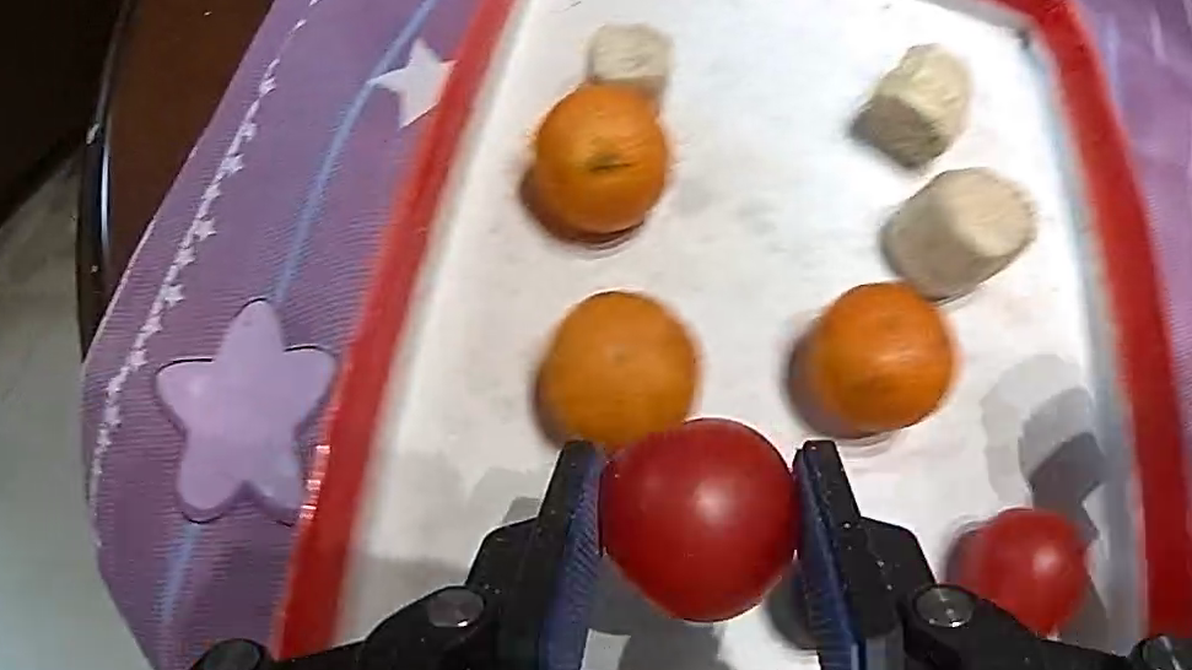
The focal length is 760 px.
The tray at <1110, 128> appears at a camera distance of 231mm.
The large tomato at <701, 518> appears at a camera distance of 105mm.
The tray at <1110, 128> and the large tomato at <701, 518> are 208mm apart.
The large tomato at <701, 518> is approximately 31mm in width.
